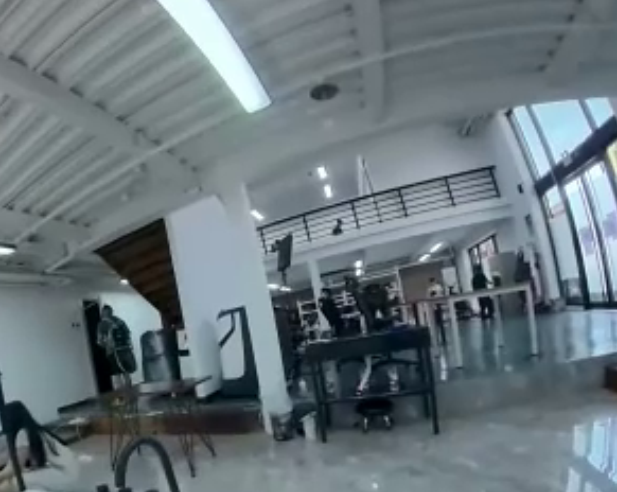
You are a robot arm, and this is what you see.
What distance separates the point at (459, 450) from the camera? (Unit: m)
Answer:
about 2.12 meters
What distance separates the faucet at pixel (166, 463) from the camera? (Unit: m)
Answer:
about 0.65 meters
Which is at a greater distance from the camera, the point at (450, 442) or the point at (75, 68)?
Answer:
the point at (450, 442)
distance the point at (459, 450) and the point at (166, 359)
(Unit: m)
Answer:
about 3.93 meters
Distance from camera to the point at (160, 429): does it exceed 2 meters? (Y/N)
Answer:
Y
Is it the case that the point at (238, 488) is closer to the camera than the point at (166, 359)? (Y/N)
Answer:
Y
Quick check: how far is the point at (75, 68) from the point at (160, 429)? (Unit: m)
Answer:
about 3.68 meters
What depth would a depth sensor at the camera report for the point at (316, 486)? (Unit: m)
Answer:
about 1.79 meters
